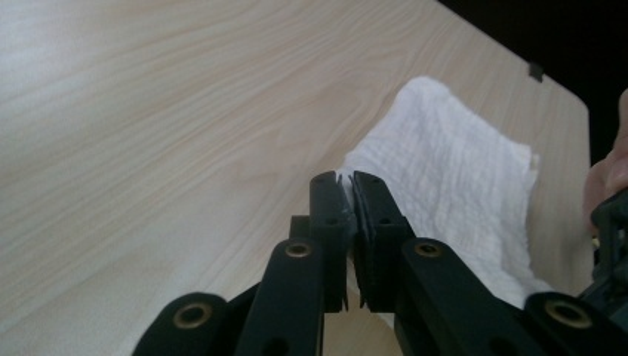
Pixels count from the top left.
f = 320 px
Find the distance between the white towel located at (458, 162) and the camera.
Around 0.266 m
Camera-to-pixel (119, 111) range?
Around 0.191 m
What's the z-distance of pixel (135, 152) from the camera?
Around 0.180 m
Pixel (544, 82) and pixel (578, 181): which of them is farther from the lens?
Pixel (544, 82)
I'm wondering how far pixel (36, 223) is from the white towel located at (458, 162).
Around 0.276 m
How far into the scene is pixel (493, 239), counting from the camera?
Around 0.232 m
